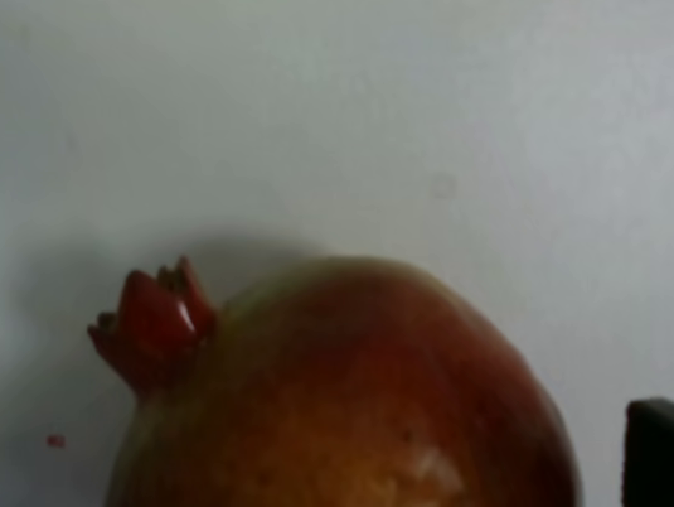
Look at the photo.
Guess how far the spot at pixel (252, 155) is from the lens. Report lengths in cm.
14.6 centimeters
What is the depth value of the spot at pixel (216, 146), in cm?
14.5 centimeters
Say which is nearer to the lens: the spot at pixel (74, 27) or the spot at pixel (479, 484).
The spot at pixel (479, 484)
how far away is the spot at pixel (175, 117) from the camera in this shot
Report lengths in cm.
14.4 centimeters
